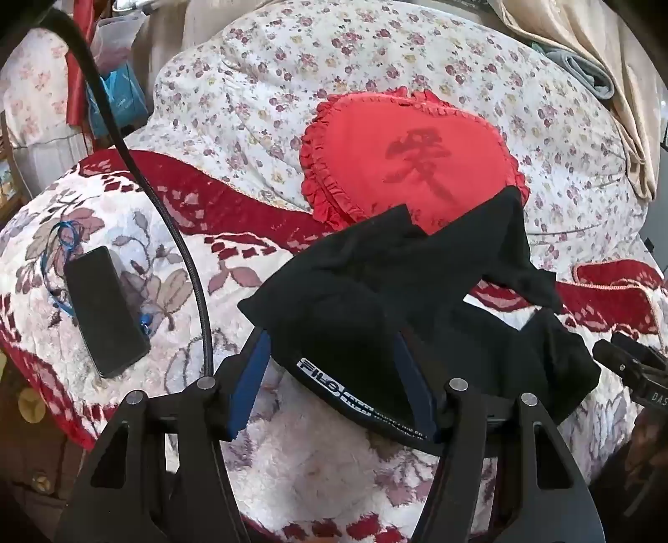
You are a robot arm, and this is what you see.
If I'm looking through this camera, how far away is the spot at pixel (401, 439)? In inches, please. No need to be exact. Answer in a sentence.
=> The spot at pixel (401, 439) appears at a camera distance of 7 inches.
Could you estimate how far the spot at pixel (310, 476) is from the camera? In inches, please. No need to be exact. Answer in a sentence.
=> Along the camera's viewing axis, the spot at pixel (310, 476) is 6 inches out.
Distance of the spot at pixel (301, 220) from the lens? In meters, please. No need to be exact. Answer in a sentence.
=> From where the picture was taken, the spot at pixel (301, 220) is about 0.42 meters away.
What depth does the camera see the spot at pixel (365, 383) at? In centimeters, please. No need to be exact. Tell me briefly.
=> The spot at pixel (365, 383) sits 21 centimeters from the camera.
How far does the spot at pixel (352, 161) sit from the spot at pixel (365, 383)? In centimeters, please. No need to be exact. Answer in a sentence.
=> In the real scene, the spot at pixel (365, 383) and the spot at pixel (352, 161) are separated by 31 centimeters, point to point.
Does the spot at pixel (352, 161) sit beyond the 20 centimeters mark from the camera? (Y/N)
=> Y
